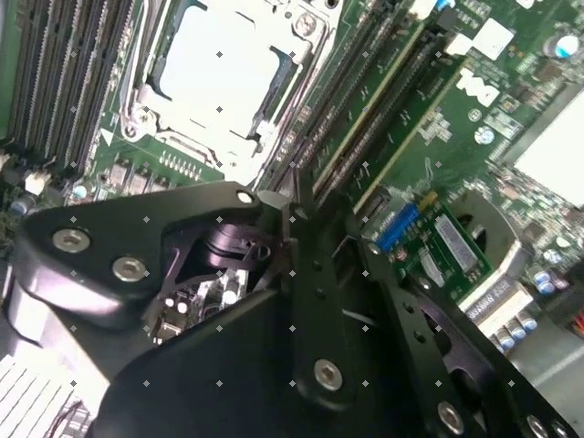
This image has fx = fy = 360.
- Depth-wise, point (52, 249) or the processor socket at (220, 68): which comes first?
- point (52, 249)
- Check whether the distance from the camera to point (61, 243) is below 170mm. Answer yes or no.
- yes
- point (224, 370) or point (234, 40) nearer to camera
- point (224, 370)
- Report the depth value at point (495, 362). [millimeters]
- approximately 96mm
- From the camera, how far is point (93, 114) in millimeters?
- approximately 172mm
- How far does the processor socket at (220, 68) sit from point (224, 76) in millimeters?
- approximately 3mm
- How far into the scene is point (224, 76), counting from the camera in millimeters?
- approximately 155mm
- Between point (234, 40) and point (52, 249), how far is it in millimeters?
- approximately 115mm
